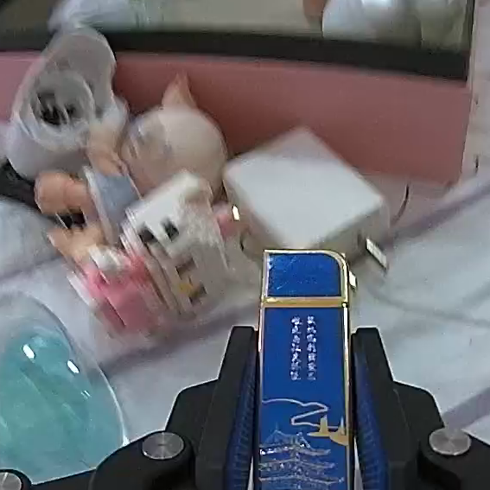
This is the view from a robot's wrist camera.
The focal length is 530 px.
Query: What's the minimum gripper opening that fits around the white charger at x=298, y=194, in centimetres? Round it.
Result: 6
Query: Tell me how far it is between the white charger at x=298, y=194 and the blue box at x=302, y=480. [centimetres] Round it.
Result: 11
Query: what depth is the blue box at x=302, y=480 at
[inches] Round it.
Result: 3
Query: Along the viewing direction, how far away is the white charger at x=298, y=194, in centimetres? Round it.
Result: 18
